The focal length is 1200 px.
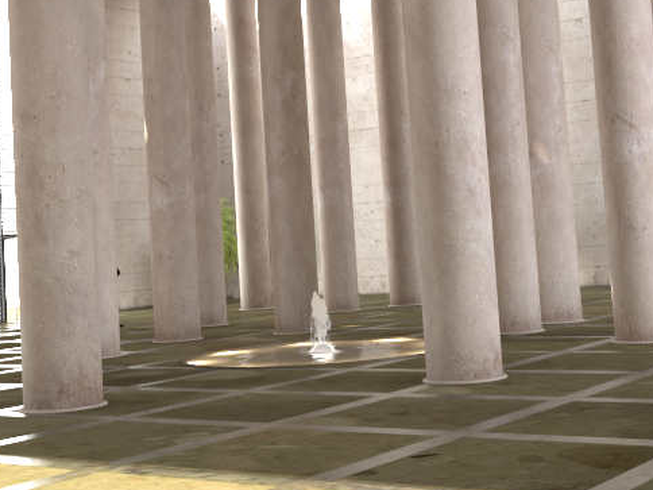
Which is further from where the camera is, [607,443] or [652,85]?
[652,85]

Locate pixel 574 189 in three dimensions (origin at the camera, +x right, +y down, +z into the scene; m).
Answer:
(6.34, -1.41, 30.42)

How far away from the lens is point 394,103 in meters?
27.6

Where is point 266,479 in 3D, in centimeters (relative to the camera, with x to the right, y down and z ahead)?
(-38, 150, 788)

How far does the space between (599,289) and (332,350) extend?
13.9 meters

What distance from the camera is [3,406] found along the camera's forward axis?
12969 millimetres

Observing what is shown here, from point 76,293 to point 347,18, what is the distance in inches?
927

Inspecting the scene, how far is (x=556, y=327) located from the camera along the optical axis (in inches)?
731

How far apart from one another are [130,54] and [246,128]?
23.9ft

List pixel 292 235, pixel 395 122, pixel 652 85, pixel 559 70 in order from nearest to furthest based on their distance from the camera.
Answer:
pixel 652 85, pixel 559 70, pixel 292 235, pixel 395 122

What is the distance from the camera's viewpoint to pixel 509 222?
58.5 feet

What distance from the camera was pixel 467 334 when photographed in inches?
483

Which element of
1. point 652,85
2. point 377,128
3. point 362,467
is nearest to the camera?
point 362,467

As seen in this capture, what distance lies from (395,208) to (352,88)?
7.88m

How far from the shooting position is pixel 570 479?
7.20 metres

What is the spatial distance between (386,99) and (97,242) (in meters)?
10.9

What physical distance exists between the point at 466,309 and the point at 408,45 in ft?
9.30

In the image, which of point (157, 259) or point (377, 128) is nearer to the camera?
point (157, 259)

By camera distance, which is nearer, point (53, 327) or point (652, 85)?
point (53, 327)

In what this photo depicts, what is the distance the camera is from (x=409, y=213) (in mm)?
27612

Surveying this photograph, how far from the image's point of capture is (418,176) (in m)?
12.5

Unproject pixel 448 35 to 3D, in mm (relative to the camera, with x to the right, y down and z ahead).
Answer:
(1269, -2170, 12268)

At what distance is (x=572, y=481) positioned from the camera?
282 inches
